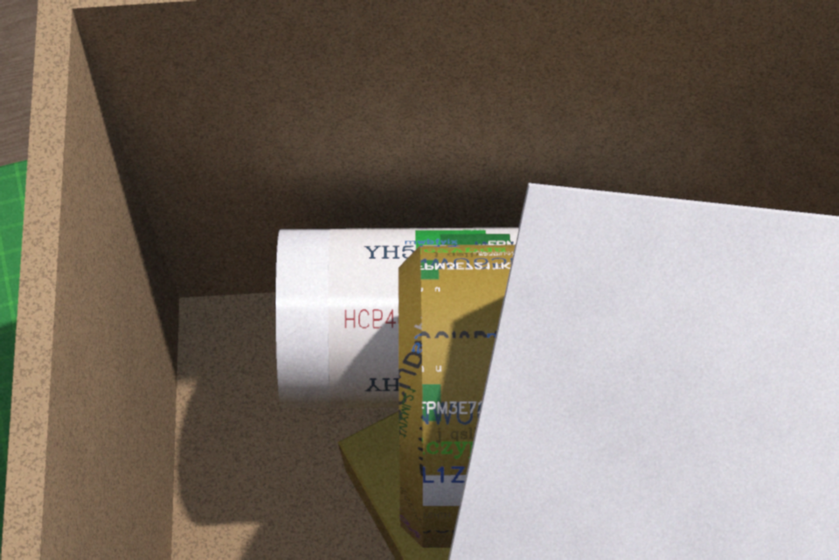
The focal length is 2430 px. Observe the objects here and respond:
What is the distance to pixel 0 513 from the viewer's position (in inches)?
30.27

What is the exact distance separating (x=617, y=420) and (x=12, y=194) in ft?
1.068

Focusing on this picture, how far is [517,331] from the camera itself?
1.902ft

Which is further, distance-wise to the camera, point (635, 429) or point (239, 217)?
point (239, 217)

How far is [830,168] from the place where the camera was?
732 millimetres

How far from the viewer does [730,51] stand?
26.55 inches

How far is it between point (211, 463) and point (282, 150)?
0.366ft

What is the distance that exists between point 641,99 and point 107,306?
163 millimetres

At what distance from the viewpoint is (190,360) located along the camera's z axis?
2.577 ft

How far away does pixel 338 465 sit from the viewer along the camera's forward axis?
0.763 meters

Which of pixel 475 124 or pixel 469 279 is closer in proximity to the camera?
pixel 469 279

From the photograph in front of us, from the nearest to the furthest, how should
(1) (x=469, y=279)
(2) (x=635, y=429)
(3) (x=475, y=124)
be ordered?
(2) (x=635, y=429) → (1) (x=469, y=279) → (3) (x=475, y=124)

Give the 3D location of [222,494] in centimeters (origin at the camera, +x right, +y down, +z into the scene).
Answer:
(-6.2, 6.7, 76.2)

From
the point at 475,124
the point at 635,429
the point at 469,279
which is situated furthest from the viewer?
the point at 475,124

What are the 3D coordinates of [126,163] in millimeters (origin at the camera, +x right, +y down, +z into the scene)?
(-87, -34, 716)

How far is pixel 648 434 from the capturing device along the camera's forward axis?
559 mm

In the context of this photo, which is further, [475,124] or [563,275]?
[475,124]

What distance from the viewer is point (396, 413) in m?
0.744

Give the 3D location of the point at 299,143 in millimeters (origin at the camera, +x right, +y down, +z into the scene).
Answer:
(-35, -40, 713)

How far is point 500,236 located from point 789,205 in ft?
0.325

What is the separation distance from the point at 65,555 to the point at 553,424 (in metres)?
0.129

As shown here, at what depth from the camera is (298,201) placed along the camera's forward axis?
2.437 ft

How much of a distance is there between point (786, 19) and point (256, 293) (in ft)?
0.712
